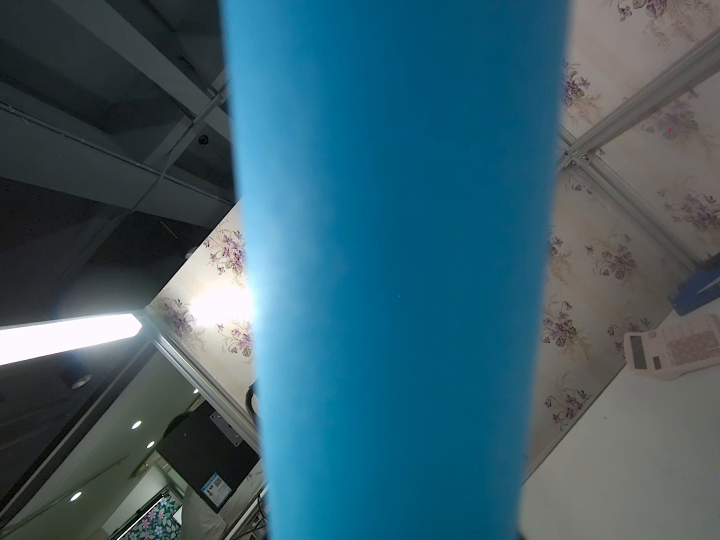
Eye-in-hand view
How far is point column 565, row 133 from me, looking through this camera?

About 28.2 in from the camera.

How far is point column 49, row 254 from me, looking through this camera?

About 100.1 in from the camera.

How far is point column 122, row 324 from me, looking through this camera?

About 28.9 in from the camera.

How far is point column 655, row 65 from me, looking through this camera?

About 18.6 in from the camera.

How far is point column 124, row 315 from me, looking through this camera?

About 29.4 in from the camera.

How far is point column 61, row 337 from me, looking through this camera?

About 24.1 in from the camera.

